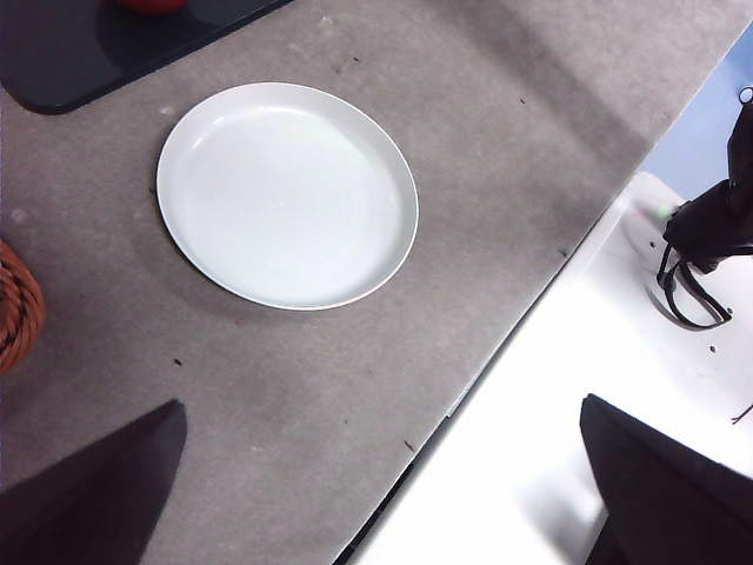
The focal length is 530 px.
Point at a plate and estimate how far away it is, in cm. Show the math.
Pixel: (288, 194)
Endpoints: (165, 142), (409, 250)
Span in pixels = sqrt((409 - 165)^2 + (250 - 142)^2) = 267 px
Actual span: about 18.9 cm
Distance = focal length * actual span / span in pixels = 530 * 18.9 / 267 = 37.5 cm
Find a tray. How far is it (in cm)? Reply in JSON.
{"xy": [71, 60], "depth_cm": 38.6}
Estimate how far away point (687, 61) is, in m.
0.64
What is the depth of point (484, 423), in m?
0.39
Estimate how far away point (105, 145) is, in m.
0.38
